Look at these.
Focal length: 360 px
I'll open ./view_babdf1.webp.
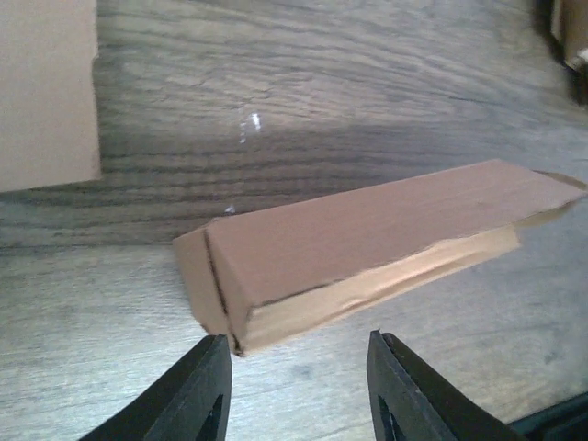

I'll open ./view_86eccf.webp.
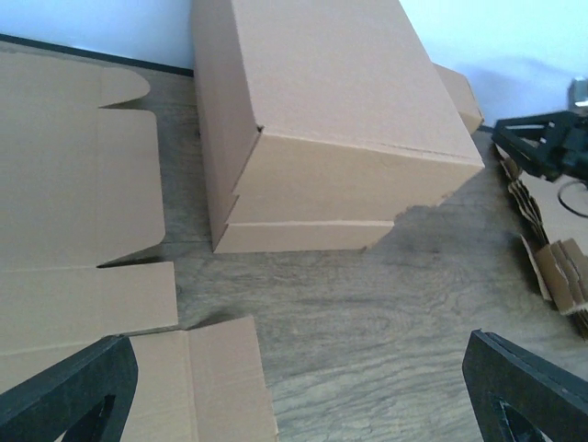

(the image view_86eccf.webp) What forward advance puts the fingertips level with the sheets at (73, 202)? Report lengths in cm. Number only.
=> 22.1
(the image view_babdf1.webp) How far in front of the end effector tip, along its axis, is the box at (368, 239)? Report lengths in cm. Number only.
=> 4.5
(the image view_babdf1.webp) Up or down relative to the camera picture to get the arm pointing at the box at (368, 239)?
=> up
